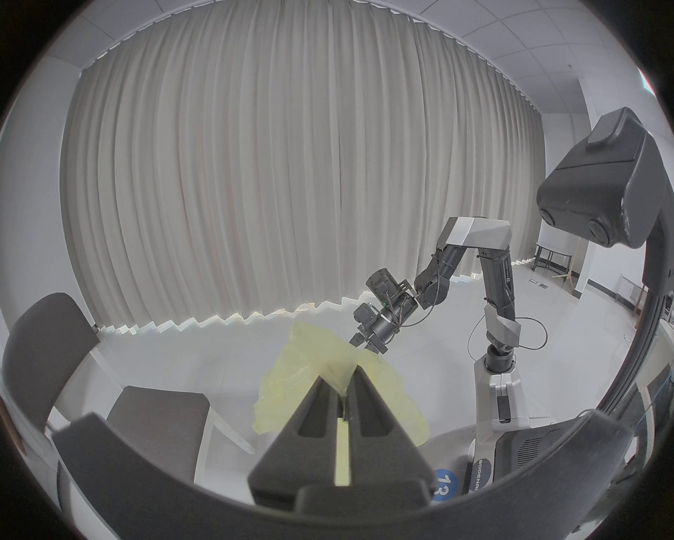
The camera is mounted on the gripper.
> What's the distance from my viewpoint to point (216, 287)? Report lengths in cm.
Approx. 120.7 cm
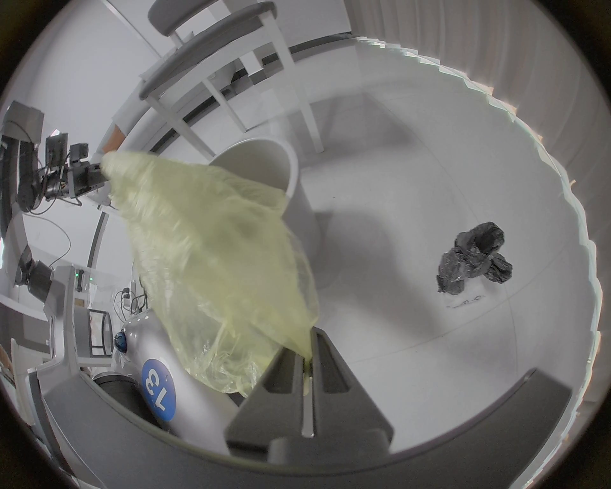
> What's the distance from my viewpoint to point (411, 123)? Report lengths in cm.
Approx. 42.9 cm
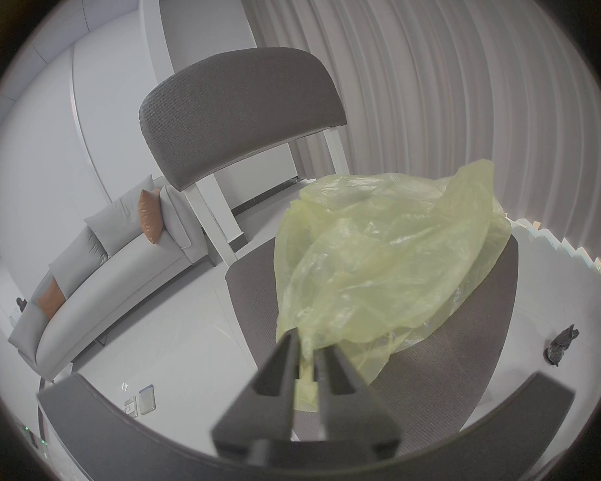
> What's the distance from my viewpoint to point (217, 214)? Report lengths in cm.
Approx. 107.7 cm
